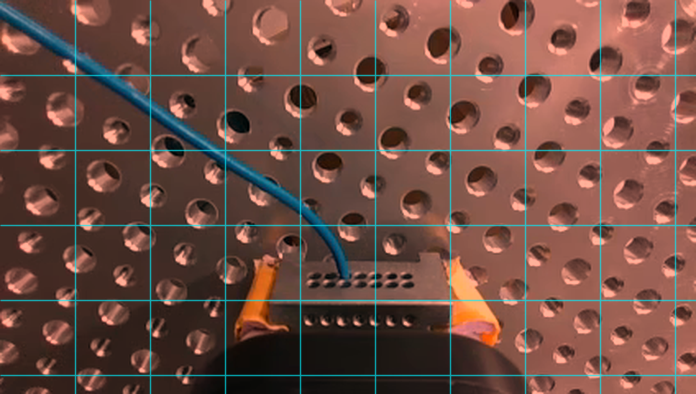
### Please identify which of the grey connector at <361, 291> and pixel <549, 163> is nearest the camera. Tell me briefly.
Pretty sure it's the grey connector at <361, 291>.

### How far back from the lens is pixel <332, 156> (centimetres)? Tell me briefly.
Roughly 15.4 centimeters.

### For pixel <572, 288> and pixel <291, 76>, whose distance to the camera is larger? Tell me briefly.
Pixel <572, 288> is further.

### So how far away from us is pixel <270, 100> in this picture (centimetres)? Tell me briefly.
About 13.4 centimeters.

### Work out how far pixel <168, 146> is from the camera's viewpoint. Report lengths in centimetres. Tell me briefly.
Estimated at 14.7 centimeters.

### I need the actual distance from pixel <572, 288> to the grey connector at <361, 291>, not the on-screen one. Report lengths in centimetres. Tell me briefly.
Best guess: 8.2 centimeters.

